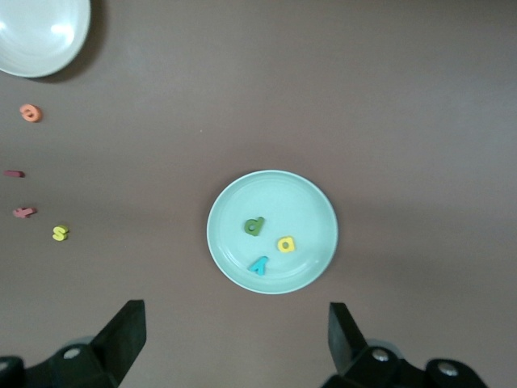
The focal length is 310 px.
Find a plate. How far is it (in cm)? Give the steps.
Position in the image: (295, 209)
Edges: (214, 203), (330, 260)
Size in pixels = sqrt((330 - 214)^2 + (260 - 203)^2) = 129 px
Real size: about 19.9 cm
Distance = focal length * real size / size in pixels = 310 * 19.9 / 129 = 47.8 cm
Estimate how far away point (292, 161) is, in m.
0.477
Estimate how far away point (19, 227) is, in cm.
52.8
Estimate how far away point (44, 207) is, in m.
0.518
